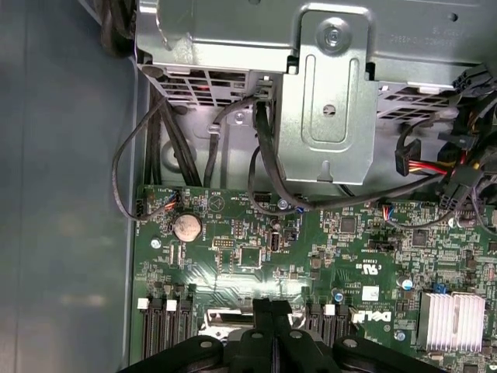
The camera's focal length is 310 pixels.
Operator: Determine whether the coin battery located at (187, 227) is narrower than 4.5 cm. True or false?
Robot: True
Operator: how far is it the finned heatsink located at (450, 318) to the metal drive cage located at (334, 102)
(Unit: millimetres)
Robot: Going straight from the finned heatsink located at (450, 318) to the metal drive cage located at (334, 102) covers 200 mm.
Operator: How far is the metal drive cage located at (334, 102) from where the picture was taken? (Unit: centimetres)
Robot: The metal drive cage located at (334, 102) is at a depth of 15.1 cm.
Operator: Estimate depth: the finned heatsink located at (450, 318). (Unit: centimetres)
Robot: Seen from the camera, the finned heatsink located at (450, 318) lies at a depth of 23.4 cm.
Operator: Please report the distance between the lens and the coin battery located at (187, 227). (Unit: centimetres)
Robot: The coin battery located at (187, 227) lies at roughly 22.7 cm from the camera.
